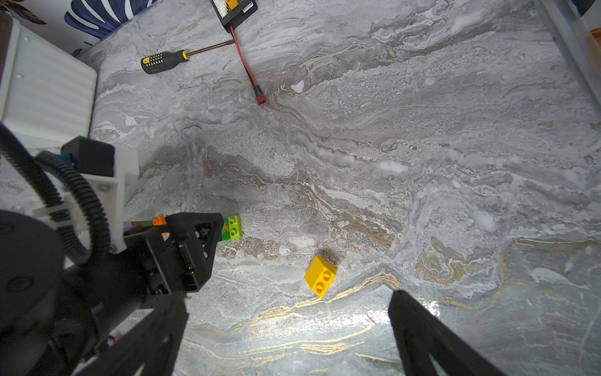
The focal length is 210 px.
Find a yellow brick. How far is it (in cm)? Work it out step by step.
Pixel: (321, 276)
Opposite edges: (308, 269), (331, 283)
Apparent size = sqrt((331 - 308)^2 + (283 - 269)^2) = 27 px
Real size: about 3.5 cm
Depth = focal length * real size / apparent size = 210 * 3.5 / 27 = 27.2 cm
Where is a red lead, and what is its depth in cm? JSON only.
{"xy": [247, 65], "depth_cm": 36.7}
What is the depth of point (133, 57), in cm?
46.0
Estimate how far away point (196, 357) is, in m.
0.33
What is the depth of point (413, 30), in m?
0.29
